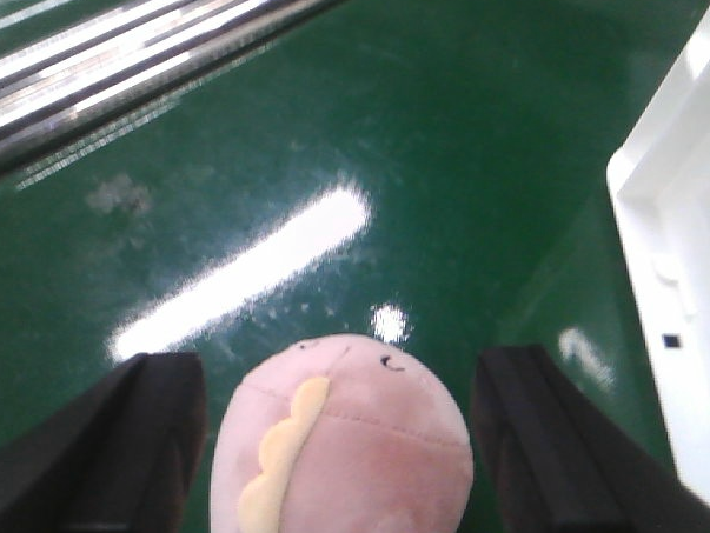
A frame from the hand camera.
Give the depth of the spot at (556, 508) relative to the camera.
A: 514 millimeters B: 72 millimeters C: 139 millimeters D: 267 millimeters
B
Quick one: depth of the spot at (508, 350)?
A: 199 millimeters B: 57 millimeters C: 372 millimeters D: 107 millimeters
D
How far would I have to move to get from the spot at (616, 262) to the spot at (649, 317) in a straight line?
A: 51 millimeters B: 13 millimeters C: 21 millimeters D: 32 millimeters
D
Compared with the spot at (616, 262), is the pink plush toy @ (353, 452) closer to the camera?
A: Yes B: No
A
